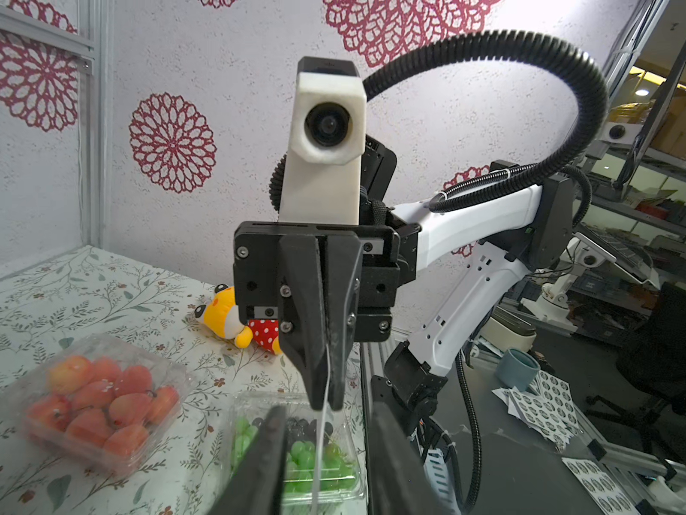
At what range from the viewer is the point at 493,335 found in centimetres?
86.8

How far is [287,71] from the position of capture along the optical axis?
1.955 feet

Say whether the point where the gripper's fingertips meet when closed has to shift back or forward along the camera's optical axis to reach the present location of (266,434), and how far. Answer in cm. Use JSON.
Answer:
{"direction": "back", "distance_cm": 2.0}

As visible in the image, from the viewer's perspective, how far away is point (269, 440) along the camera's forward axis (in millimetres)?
74

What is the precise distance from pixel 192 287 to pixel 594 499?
880 mm

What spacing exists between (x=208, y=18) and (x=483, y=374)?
0.98m

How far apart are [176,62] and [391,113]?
46.5cm

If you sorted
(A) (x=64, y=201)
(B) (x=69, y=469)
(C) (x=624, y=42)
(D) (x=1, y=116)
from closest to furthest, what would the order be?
(B) (x=69, y=469)
(D) (x=1, y=116)
(C) (x=624, y=42)
(A) (x=64, y=201)

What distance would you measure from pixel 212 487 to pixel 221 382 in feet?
0.50

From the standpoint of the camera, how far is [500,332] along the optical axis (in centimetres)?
85.6

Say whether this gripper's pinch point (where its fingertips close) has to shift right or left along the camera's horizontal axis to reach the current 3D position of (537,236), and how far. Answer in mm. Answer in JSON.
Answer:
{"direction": "right", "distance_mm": 247}

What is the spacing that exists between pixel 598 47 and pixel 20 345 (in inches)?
44.28

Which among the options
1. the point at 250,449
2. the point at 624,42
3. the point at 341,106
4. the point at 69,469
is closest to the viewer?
the point at 250,449

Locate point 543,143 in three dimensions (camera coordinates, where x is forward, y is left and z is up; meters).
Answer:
(0.637, -0.435, 0.233)

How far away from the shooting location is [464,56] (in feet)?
0.42

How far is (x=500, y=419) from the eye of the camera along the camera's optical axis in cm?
62.1

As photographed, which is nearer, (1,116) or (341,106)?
(341,106)

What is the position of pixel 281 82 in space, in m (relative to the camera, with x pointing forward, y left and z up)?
(0.603, 0.130, 0.347)

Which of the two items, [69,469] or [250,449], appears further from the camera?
[69,469]

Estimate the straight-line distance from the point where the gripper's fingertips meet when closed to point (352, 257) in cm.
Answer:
6.9

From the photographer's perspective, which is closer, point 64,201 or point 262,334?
point 262,334

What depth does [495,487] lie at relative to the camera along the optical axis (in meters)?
0.48

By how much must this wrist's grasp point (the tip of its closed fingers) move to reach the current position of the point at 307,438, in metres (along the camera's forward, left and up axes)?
(0.289, 0.046, -0.176)

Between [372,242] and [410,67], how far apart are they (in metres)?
0.09

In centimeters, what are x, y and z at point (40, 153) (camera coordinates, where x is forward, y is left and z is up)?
(54.2, 59.3, 19.1)

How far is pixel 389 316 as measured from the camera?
0.585ft

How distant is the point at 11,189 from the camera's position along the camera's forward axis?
0.51 meters
